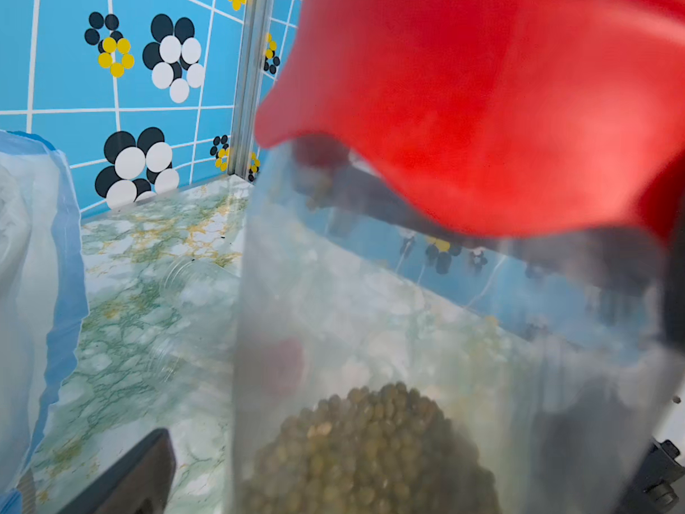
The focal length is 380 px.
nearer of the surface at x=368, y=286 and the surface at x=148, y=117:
the surface at x=368, y=286
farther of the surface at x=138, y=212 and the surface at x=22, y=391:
the surface at x=138, y=212
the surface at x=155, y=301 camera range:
520 millimeters
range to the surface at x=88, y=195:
632 millimeters
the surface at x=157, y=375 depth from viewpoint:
441 millimeters
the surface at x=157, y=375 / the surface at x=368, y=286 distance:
413 millimeters
